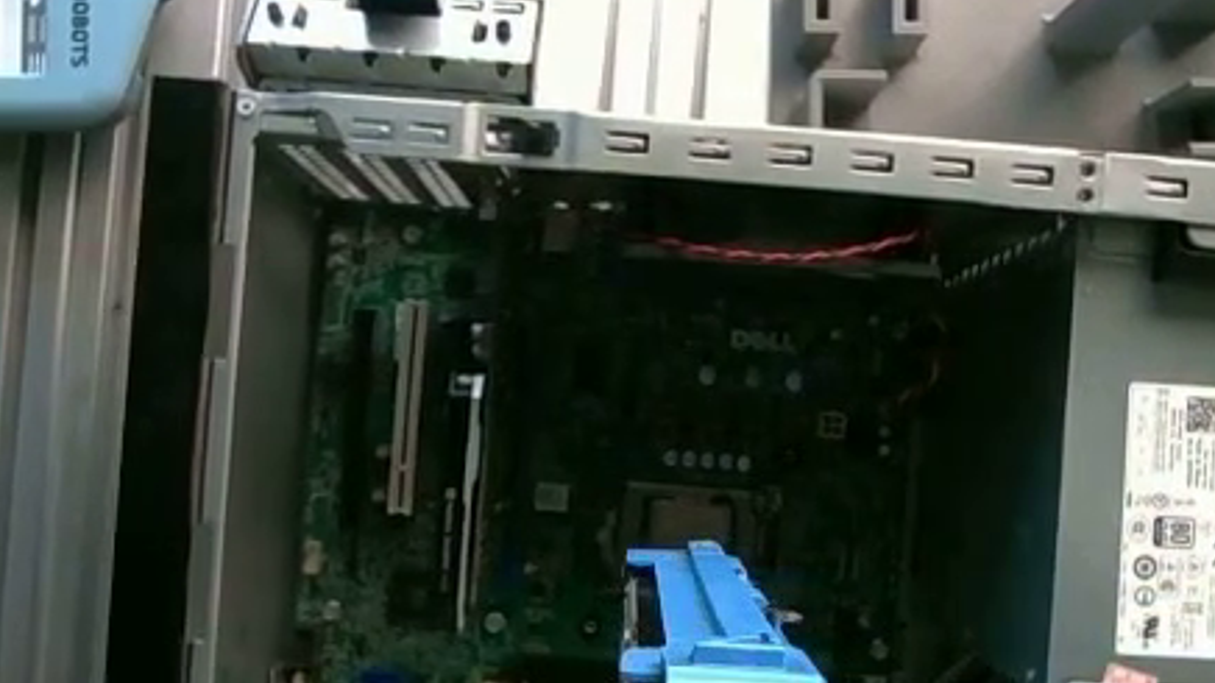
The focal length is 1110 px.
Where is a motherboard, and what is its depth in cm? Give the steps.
Location: (547, 391)
Opposite edges: (304, 506), (909, 555)
Span in pixels = √((909 − 304)² + (555 − 506)²) = 607 px
Real span ≈ 24.8 cm
Distance from the camera = focal length × real span ÷ span in pixels = 1110 × 24.8 ÷ 607 = 45.4 cm
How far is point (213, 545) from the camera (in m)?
0.30
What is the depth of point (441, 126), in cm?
29.4
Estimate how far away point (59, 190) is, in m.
0.46
